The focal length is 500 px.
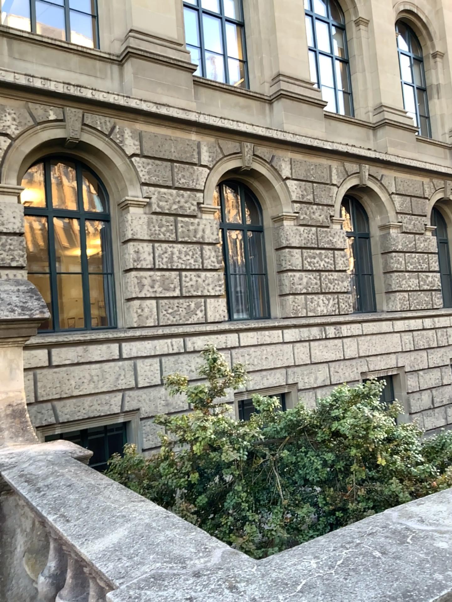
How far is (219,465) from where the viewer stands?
2982mm

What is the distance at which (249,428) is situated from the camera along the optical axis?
2.95 m

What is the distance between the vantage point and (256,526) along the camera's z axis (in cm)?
269

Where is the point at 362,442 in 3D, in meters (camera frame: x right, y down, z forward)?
(0.75, 0.80, 2.73)

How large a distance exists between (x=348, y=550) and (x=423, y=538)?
23 cm

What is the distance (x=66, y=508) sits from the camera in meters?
1.82

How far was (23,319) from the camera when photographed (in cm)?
344

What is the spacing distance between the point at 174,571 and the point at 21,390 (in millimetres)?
2511

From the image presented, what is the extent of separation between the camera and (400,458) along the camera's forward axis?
2.87m

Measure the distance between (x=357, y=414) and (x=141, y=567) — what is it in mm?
1692

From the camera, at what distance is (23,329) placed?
3.44m

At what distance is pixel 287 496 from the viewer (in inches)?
116

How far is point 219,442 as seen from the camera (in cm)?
280

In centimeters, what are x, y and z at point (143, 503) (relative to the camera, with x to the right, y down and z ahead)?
(-29, 74, 177)

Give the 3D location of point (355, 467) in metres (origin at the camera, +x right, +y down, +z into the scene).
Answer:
(0.73, 0.97, 2.80)
